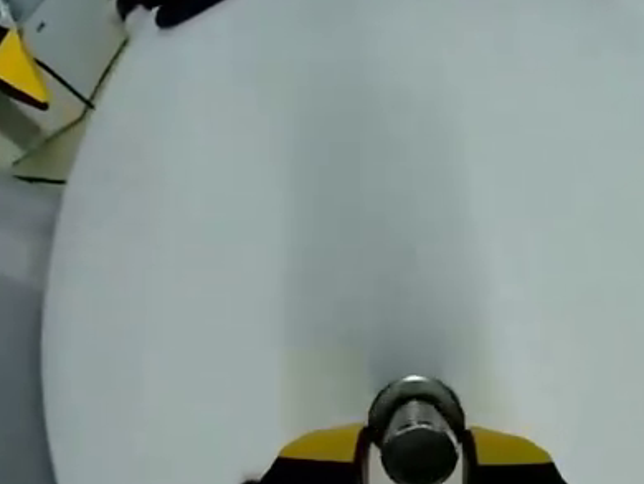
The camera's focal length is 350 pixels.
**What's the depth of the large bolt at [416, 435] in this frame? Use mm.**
71 millimetres

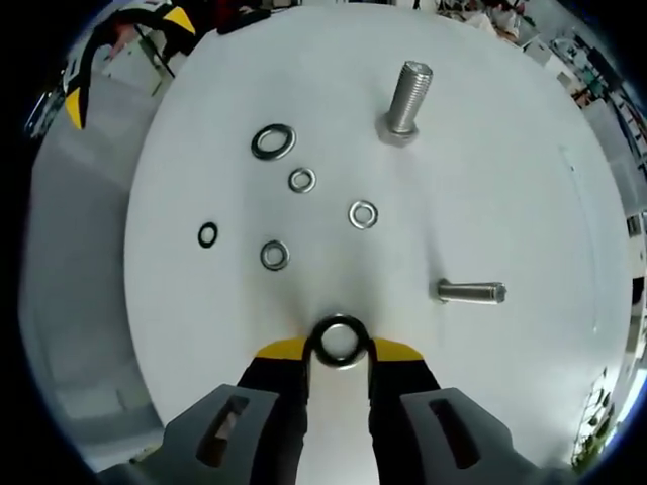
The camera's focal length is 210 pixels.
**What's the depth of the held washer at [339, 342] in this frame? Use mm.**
122 millimetres

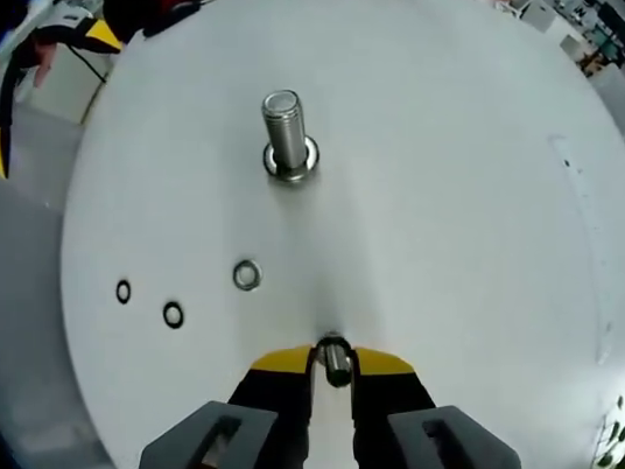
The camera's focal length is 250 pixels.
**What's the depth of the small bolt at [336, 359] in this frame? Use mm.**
112 millimetres

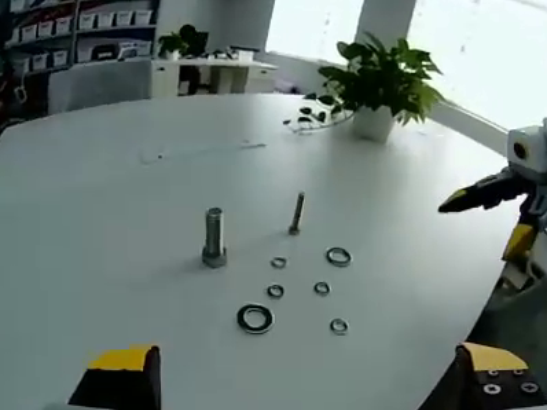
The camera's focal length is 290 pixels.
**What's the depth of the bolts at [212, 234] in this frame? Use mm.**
306 millimetres

